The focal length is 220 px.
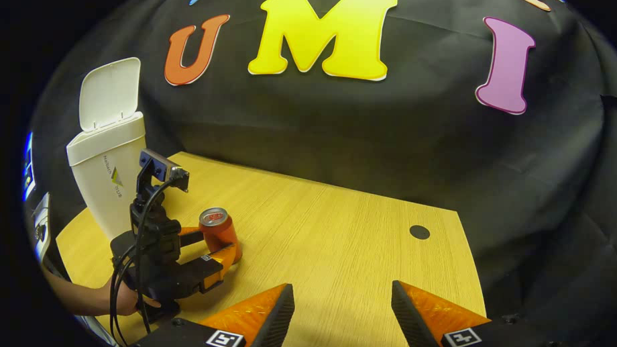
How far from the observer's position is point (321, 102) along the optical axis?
0.49m

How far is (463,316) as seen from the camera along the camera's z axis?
0.07m

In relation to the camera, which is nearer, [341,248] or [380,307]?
[380,307]

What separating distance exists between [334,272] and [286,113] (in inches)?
17.18

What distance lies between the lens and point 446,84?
1.203 ft

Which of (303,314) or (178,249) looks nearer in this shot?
(178,249)

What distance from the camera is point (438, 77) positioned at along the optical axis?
0.37 meters

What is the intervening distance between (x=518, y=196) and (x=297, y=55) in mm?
755

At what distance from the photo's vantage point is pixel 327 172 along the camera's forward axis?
23.92 inches

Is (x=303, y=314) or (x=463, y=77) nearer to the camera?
(x=303, y=314)

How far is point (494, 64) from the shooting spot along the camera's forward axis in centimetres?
28.9

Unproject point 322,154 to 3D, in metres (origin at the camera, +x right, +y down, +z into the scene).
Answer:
(0.038, -0.057, 0.574)

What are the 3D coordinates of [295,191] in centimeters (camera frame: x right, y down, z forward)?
(-3.7, 5.6, 59.2)

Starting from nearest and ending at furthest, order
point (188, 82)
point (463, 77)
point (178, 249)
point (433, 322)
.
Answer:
point (433, 322) → point (178, 249) → point (463, 77) → point (188, 82)

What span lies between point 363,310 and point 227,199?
44.0 centimetres

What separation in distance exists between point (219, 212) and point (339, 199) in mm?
329

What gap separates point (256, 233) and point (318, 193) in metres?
0.23

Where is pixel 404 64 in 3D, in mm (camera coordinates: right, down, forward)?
(197, -281, 383)

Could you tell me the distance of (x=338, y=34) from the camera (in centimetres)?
40.1

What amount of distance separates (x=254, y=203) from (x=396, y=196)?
1.298ft

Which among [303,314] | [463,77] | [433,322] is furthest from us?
[463,77]

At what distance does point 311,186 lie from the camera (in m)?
0.62

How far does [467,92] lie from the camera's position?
35.3 centimetres
